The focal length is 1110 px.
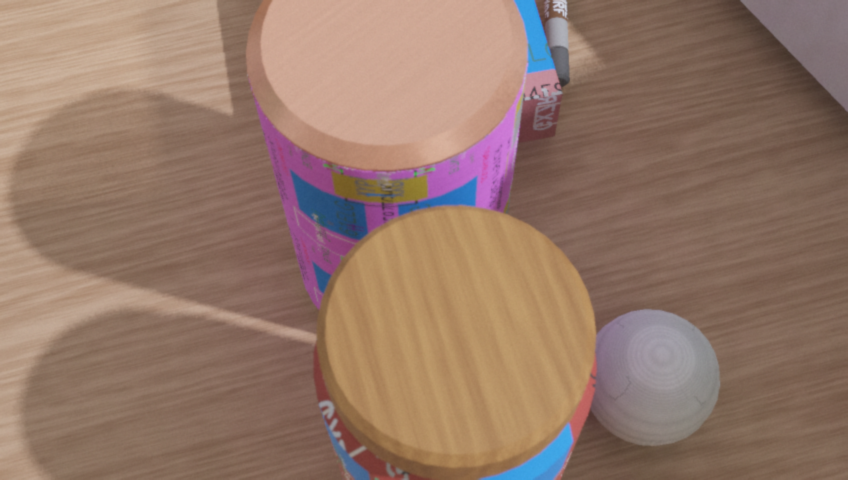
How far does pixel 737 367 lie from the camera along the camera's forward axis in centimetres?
34.8

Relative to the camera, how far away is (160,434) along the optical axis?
0.340 meters

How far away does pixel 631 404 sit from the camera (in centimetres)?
30.9

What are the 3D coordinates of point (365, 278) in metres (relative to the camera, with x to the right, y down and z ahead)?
(-0.012, 0.008, 0.225)

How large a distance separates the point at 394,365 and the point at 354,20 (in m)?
0.087

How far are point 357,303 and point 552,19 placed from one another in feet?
0.677

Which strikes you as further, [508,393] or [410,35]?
[410,35]

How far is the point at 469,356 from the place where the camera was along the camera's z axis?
21.7 centimetres

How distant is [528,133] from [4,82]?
188 mm

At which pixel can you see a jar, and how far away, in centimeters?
(454, 351), 21.8 centimeters

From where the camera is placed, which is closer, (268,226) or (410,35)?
(410,35)

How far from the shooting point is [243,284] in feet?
1.187

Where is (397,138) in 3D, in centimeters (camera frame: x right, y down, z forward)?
(-0.6, -2.2, 24.4)

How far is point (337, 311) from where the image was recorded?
22.1cm

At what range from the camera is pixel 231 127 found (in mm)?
388

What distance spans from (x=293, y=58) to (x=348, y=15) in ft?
0.056

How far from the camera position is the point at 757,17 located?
38.8 cm

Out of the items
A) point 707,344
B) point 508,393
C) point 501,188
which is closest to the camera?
point 508,393
